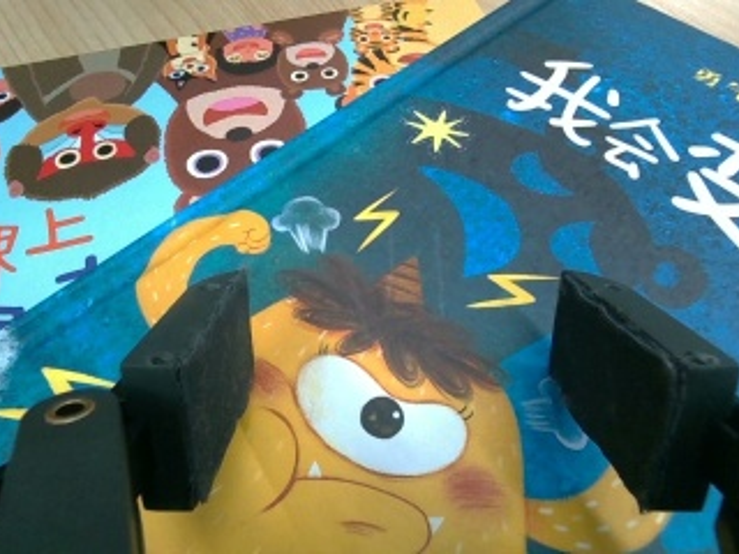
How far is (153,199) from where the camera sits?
0.14 m

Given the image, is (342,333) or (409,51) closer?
(342,333)

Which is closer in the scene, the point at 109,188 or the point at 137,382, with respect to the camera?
the point at 137,382

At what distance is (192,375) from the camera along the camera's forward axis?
6.5 centimetres

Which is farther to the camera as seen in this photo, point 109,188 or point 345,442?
point 109,188

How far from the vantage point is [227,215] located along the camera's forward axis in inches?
4.98

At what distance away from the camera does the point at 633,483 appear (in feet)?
0.23

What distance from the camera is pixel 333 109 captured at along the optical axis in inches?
6.22

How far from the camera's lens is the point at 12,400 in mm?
100

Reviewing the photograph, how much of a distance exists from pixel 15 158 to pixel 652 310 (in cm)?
16.9

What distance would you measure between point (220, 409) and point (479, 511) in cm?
5.1

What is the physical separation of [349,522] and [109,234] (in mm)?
96

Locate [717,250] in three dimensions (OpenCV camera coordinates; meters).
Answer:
(0.084, -0.006, 0.123)

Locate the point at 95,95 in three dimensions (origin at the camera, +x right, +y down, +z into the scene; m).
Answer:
(-0.089, -0.059, 0.161)

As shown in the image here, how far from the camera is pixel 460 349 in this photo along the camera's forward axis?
10.9 centimetres

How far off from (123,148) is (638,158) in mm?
148

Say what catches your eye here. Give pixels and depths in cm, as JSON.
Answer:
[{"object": "blue cover", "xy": [587, 174], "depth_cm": 13.5}]

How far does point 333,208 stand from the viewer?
128 millimetres
